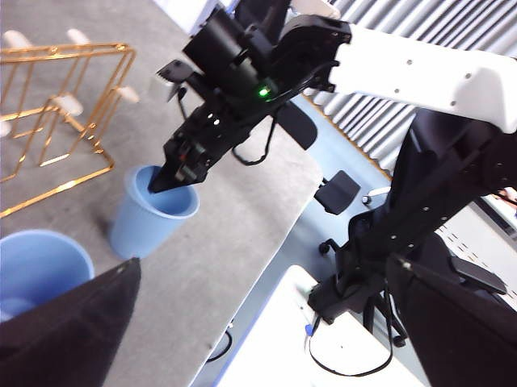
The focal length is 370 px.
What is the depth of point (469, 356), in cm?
9.0
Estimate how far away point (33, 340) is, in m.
0.079
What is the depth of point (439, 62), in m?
0.354
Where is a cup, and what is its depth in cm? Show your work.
Pixel: (149, 217)
Endpoints: (124, 187), (168, 236)
Size in pixels = sqrt((168 - 124)^2 + (236 - 187)^2) = 66 px
Actual size: about 7.7 cm
Distance from the camera = focal length * actual size / size in pixels = 370 * 7.7 / 66 = 43.2 cm
